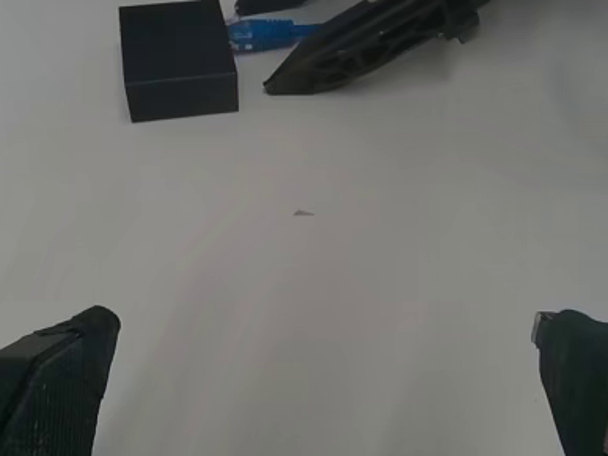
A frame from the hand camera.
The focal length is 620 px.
[request] Find the depth of the box located at x=178, y=55. I need it in mm.
[reply] 269
[request] Find the depth of pixel x=412, y=426. I need it in mm.
[reply] 181
[request] Find the depth of pixel x=305, y=316. I need it in mm.
[reply] 206
[request] Find the depth of pixel x=344, y=24. I need it in mm.
[reply] 262
[request] Find the depth of pixel x=398, y=22. I need it in mm.
[reply] 259
[request] Find the depth of pixel x=7, y=378. I need it in mm.
[reply] 70
